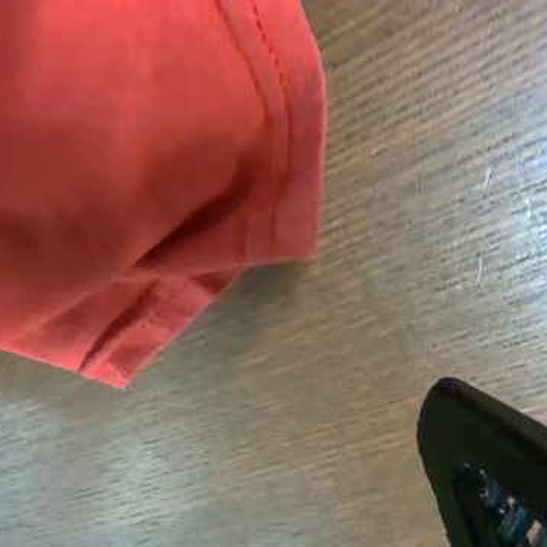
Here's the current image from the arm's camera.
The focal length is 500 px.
To center the orange-red cloth at (20, 167) on the gripper's axis, what sideways and vertical motion is required? Use a full sentence.
The end effector points straight at the orange-red cloth at (20, 167) after shifting 4.7 cm to the left and 4.3 cm up.
how much further does the gripper need to advance to be level with the orange-red cloth at (20, 167)
Use a full sentence.
The axial distance from the jaws to the orange-red cloth at (20, 167) is 5.4 cm.
